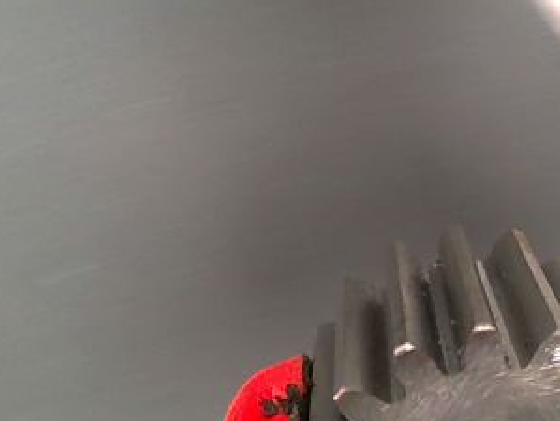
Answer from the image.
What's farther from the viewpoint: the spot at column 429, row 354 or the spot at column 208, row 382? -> The spot at column 208, row 382
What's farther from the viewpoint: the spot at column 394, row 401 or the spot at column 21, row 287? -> The spot at column 21, row 287
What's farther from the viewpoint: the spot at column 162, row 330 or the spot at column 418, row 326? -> The spot at column 162, row 330
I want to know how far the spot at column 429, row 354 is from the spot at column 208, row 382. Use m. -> Roughly 0.115 meters
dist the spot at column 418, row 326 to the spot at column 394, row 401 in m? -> Roughly 0.009 meters
